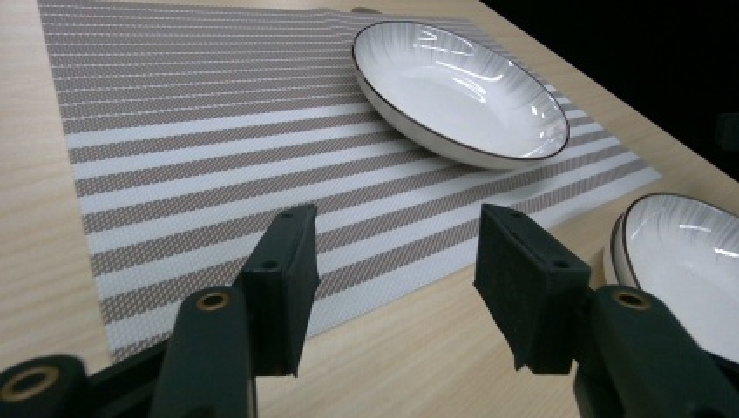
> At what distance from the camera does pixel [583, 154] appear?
35.0 cm.
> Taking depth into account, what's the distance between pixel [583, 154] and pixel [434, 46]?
My estimate is 17.2 cm.
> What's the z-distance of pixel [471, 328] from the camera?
Roughly 19.5 cm from the viewpoint.
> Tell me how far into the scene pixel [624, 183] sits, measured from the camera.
Approximately 33.8 cm.
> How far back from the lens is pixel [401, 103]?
31.3 cm.
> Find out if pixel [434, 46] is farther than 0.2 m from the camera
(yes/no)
Yes.
